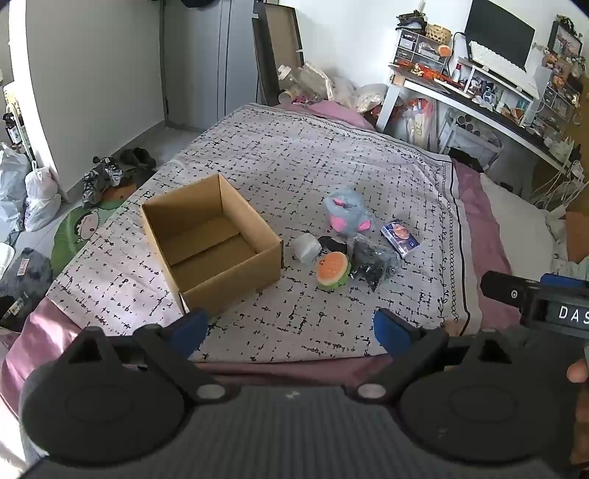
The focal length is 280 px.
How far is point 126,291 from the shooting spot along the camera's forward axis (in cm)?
38.3

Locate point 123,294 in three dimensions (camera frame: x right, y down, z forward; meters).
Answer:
(-0.272, 0.078, 0.379)

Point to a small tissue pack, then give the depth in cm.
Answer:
(401, 236), 48.8 cm

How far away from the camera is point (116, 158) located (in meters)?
1.315

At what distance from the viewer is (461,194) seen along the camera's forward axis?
684 mm

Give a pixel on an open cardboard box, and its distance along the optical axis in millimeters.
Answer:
(210, 239), 468 millimeters

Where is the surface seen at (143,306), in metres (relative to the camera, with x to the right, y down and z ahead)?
(-0.231, 0.094, 0.374)

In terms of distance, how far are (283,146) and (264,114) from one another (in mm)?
211

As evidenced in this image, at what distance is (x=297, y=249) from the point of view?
1.474 feet

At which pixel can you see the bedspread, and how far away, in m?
(294, 158), 0.677 m

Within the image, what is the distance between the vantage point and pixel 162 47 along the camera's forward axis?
1.244 m

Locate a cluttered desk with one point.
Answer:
(478, 92)

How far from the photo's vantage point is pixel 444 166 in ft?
2.476

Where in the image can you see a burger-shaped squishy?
(333, 271)

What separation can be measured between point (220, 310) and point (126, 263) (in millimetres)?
200

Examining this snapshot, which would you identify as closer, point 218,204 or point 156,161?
point 218,204

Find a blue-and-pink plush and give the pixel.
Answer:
(348,215)

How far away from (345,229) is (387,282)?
119mm

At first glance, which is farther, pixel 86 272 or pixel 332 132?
pixel 332 132

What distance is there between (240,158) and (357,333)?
494 mm

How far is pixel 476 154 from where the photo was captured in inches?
44.05

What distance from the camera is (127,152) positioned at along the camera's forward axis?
1.305 meters

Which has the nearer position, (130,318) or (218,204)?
(130,318)
